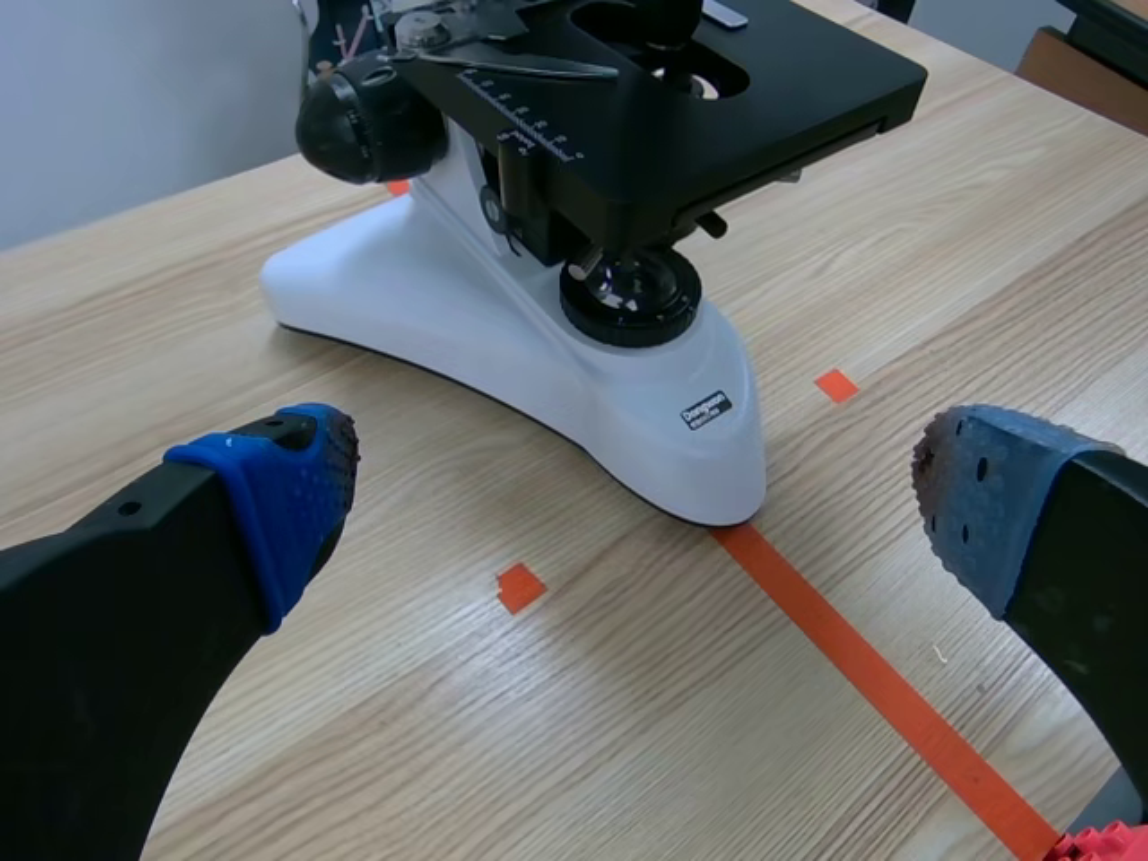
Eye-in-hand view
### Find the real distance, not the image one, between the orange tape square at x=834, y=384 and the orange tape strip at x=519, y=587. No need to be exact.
about 217 mm

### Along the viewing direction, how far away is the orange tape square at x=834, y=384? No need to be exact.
about 405 mm

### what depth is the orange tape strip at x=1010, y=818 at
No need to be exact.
about 270 mm

